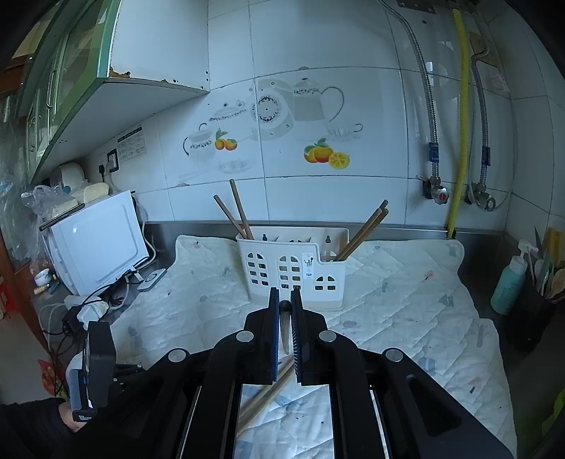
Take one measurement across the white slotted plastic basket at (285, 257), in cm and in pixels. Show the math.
Real size ≈ 18.4 cm
Edges: (243, 266), (344, 269)
Size in the image = √((344 - 243)² + (269 - 266)²) = 101 px
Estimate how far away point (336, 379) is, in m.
0.054
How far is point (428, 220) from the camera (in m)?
0.422
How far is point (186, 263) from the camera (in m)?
0.595
